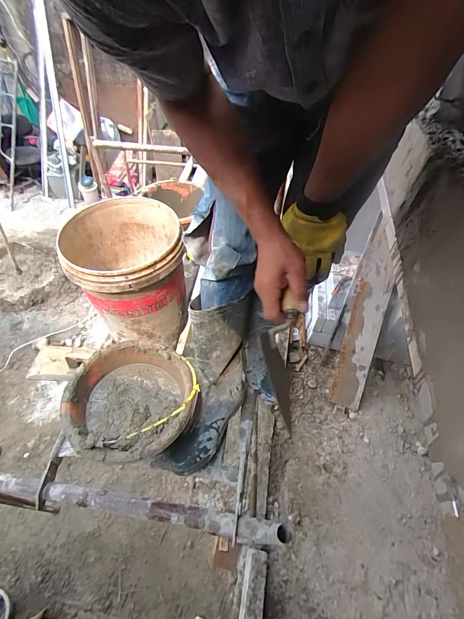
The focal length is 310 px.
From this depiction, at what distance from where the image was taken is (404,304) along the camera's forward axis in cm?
53.3

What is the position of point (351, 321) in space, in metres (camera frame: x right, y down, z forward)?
(1.001, 0.097, 2.550)

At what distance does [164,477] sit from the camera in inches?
88.57

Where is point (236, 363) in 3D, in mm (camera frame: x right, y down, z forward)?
(12, 140, 791)

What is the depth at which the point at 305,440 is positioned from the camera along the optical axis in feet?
7.99

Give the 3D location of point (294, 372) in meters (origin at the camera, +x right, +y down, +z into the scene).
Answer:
(0.565, 0.565, 2.759)

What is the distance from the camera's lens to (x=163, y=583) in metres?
1.89

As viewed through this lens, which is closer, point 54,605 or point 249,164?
point 249,164

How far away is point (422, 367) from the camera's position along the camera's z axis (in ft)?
1.45

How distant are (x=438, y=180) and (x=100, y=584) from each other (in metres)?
2.61

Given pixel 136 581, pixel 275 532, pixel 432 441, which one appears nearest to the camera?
pixel 432 441

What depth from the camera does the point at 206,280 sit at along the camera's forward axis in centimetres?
65.8

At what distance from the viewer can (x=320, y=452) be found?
2378 millimetres

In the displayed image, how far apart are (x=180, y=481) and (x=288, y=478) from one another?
2.572ft

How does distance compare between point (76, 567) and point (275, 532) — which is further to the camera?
point (76, 567)

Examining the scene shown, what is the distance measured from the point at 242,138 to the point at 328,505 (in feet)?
8.12

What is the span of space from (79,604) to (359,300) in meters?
2.76

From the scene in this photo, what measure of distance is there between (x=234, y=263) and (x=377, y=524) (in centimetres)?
240.9

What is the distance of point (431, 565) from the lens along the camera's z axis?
1.98 metres

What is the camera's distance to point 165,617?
1.80 m

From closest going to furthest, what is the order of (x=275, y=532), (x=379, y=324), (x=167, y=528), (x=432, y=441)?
(x=432, y=441) → (x=275, y=532) → (x=167, y=528) → (x=379, y=324)

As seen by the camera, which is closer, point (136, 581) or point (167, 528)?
point (136, 581)

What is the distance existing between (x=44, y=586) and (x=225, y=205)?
8.265ft
